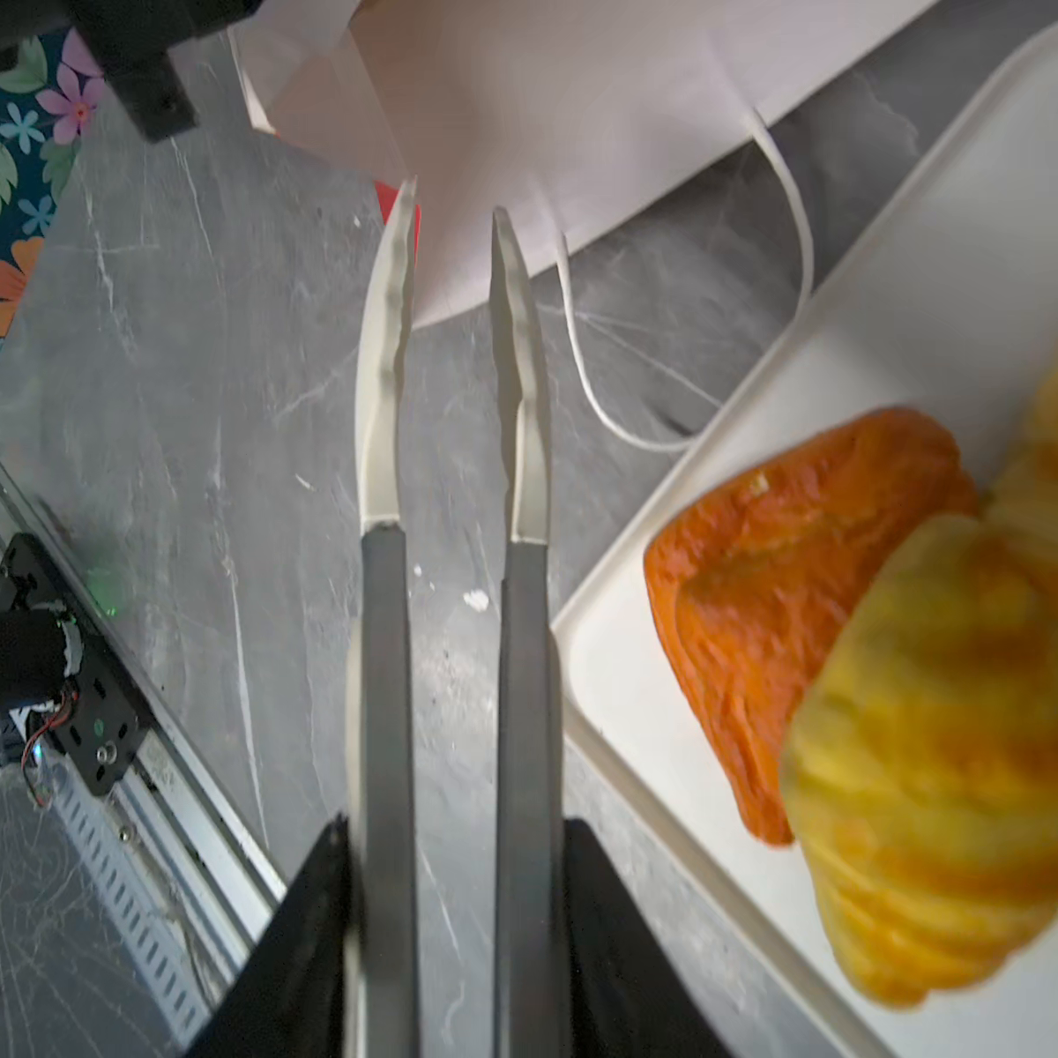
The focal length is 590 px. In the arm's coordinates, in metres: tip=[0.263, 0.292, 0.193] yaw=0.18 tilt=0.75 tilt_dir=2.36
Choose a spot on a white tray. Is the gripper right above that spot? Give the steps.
White tray: at (631, 715)
Spot straight below the gripper: (447, 849)
Error right in the picture ~ -0.007 m, ignoring height (the point only appears right of the landing spot because of the viewpoint)
Error up in the picture ~ -0.011 m, ignoring height (the point only appears above the landing spot because of the viewpoint)
Picture right, in the arm's axes = (cos(yaw), sin(yaw)) = (cos(0.18), sin(0.18)) = (0.984, 0.179)
Picture up, in the arm's axes = (-sin(yaw), cos(yaw)) = (-0.179, 0.984)
Move = error right * picture right + error up * picture up = -0.007 * (0.984, 0.179) + (-0.011) * (-0.179, 0.984) = (-0.005, -0.012) m
Target = tip + move = (0.263, 0.292) + (-0.005, -0.012) = (0.258, 0.280) m
Length of the move = sqrt((-0.005)**2 + (-0.012)**2) = 0.013 m
Lined up (within 0.02 m)? 0.013 < 0.02, so yes
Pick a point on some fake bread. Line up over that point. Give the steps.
Fake bread: at (942, 733)
Spot straight below the gripper: (447, 849)
Error right in the picture ~ 0.082 m
Error up in the picture ~ 0.005 m
Picture right, in the arm's axes = (cos(yaw), sin(yaw)) = (cos(0.18), sin(0.18)) = (0.984, 0.179)
Picture up, in the arm's axes = (-sin(yaw), cos(yaw)) = (-0.179, 0.984)
Move = error right * picture right + error up * picture up = 0.082 * (0.984, 0.179) + 0.005 * (-0.179, 0.984) = (0.080, 0.020) m
Target = tip + move = (0.263, 0.292) + (0.080, 0.020) = (0.343, 0.312) m
Length of the move = sqrt(0.080**2 + 0.020**2) = 0.082 m
Lined up already (within 0.02 m)? 0.082 >= 0.02, so no
